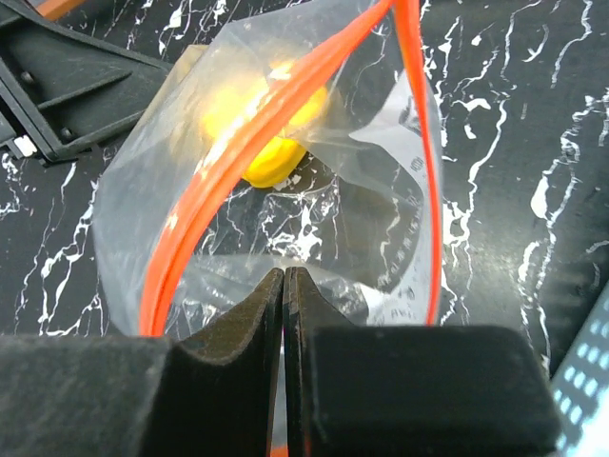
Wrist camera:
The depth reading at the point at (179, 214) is 0.111 metres.
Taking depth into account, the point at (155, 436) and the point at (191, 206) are 0.082 metres apart.
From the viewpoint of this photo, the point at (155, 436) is 0.034 metres away.
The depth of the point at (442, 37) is 0.272 metres.
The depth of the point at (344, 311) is 0.269 metres.
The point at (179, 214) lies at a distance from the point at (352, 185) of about 0.186 metres.
